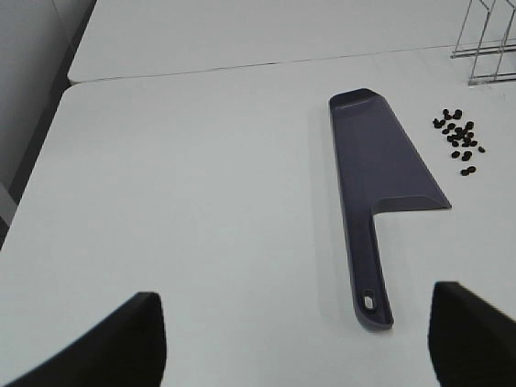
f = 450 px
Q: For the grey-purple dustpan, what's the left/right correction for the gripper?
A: About 9 centimetres to the right.
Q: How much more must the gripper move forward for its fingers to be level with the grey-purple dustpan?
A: 35 centimetres ahead.
